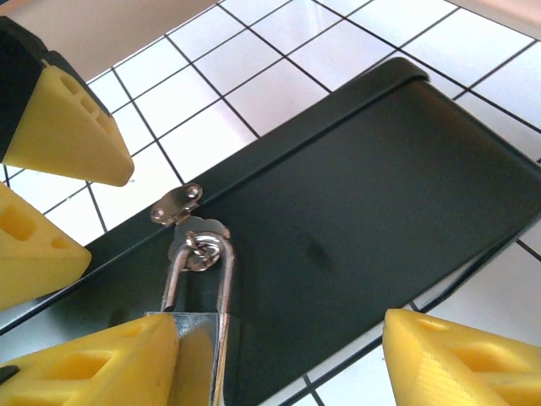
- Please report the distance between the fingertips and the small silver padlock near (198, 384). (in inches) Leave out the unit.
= 1.0
